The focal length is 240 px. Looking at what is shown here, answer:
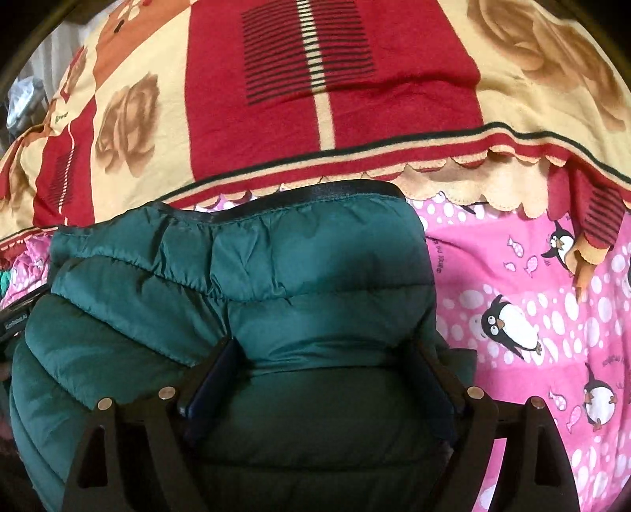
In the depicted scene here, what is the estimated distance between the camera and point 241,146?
19.0cm

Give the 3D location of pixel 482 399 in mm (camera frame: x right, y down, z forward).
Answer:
(56, 41, 62)

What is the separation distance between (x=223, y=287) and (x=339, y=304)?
6.1 centimetres

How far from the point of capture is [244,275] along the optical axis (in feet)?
0.378

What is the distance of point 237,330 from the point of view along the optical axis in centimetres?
11.1

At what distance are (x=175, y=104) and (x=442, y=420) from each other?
32.7 centimetres

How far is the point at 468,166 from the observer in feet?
0.493

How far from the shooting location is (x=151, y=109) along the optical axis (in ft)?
0.598

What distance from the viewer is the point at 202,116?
0.181 meters

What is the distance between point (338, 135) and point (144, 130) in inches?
9.32

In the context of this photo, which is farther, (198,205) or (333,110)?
(198,205)

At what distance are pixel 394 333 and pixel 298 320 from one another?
0.041m

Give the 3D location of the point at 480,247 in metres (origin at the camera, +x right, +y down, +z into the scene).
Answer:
(0.131, -0.026, 0.164)

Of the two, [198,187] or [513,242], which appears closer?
[513,242]

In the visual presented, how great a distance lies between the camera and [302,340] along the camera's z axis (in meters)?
0.097

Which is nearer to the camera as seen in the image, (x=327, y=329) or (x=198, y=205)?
(x=327, y=329)

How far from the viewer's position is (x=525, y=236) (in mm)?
151

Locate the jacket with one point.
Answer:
[329, 256]
